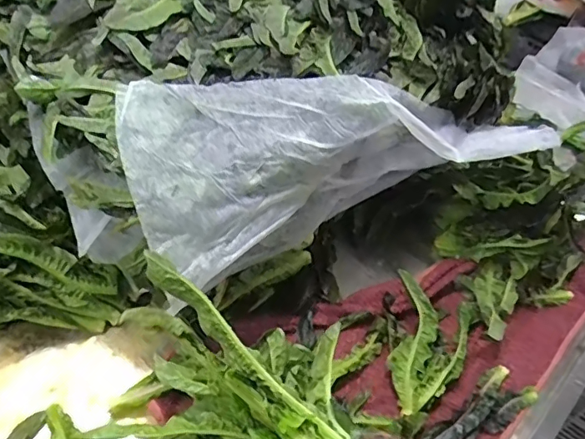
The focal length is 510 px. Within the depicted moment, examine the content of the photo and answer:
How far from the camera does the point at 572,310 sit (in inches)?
24.43

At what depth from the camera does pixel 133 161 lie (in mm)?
416

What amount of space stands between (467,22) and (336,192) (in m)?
0.23

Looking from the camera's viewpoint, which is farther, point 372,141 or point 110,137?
point 372,141

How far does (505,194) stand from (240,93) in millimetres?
348

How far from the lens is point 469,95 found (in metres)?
0.56

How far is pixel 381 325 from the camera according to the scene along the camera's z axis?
56.3 centimetres

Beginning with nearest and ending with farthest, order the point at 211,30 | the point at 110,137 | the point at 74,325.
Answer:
1. the point at 110,137
2. the point at 211,30
3. the point at 74,325

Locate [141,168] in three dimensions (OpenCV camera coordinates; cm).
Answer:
(-12.2, -4.2, 41.6)

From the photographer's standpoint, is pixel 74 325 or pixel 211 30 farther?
pixel 74 325

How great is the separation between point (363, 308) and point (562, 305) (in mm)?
252

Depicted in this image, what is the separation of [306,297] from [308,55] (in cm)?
25.5

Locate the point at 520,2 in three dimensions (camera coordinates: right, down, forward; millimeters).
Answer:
(467, -444, 1053)

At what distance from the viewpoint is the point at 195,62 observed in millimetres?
457

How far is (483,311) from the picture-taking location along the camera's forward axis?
23.24 inches

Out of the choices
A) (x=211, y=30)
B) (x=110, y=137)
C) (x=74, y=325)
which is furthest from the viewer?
(x=74, y=325)

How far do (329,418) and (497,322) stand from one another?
0.31m

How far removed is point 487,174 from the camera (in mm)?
653

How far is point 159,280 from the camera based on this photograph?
1.270ft

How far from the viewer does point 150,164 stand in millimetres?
418

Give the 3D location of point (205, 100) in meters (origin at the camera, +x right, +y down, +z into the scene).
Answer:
(-0.073, -0.101, 0.435)

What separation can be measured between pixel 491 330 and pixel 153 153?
0.41 metres

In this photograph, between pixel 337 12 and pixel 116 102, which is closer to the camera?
pixel 116 102
